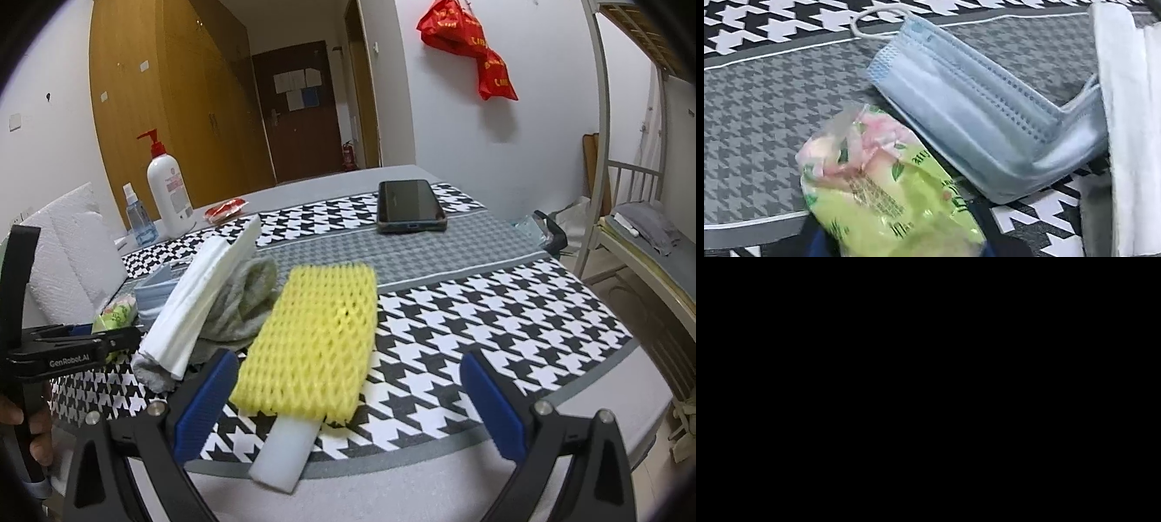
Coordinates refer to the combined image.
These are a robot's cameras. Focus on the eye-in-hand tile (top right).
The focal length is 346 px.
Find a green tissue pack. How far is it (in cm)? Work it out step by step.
Pixel: (892, 222)
Edges: (834, 240), (966, 203)
Size in pixels = sqrt((966 - 834)^2 + (240 - 203)^2) = 137 px
Physical size ≈ 4.2 cm
Distance = focal length * physical size / size in pixels = 346 * 4.2 / 137 = 10.6 cm
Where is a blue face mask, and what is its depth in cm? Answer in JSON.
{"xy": [976, 110], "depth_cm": 12.8}
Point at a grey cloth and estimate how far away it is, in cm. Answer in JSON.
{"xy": [1104, 245], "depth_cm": 11.4}
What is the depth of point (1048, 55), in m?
0.192
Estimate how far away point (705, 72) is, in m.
0.181
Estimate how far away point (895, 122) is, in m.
0.122
